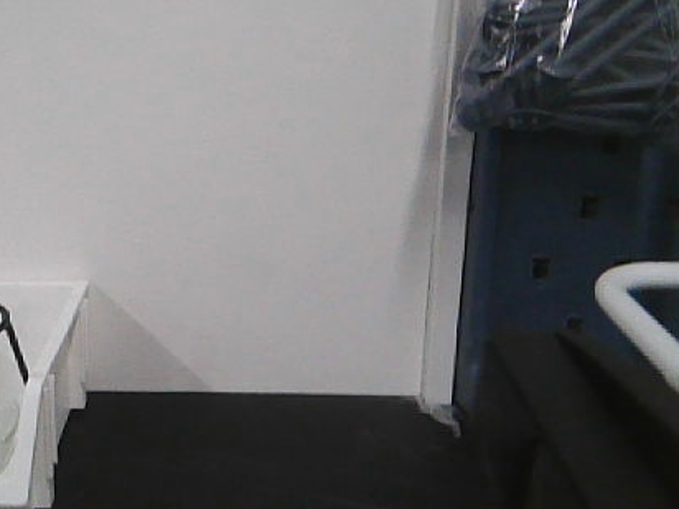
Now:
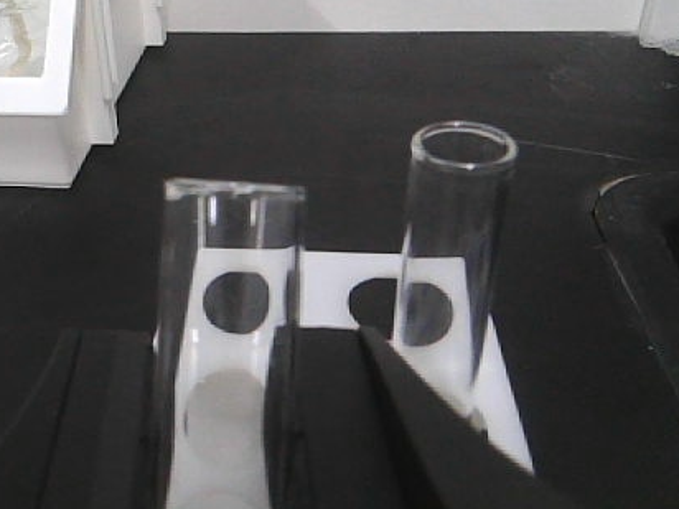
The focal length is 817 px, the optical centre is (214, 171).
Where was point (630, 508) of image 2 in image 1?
out of view
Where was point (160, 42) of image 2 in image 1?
[82, 405]
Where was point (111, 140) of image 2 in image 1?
[49, 505]
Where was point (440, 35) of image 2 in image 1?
[286, 397]
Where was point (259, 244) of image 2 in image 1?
out of view
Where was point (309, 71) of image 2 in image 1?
[192, 433]
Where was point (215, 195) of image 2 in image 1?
out of view
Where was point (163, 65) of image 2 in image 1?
[84, 424]
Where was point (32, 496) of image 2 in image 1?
on the gripper
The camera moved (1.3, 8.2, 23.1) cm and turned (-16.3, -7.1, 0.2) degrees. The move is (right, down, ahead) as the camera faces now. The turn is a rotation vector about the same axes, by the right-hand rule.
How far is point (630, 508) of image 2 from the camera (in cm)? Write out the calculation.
In image 1: out of view, so can't triangulate
Depth: about 24.1 cm
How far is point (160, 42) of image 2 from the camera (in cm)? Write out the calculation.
In image 1: (82, 405)
Lens distortion: small
With the camera's turn undone = (82, 405) rotated by (16.3, 7.1, -0.2) degrees = (188, 165)
Shift in y = 165 - 42 = 123 px
Pixels from centre = 165 - 171 = -6 px
Depth = (focal length * move down - pixels from centre * move ahead) / shift = (817 * 8.2 - (-6) * 23.1) / 123 = (6699.4 - (-138.6)) / 123 = 6838 / 123 = 55.6 cm
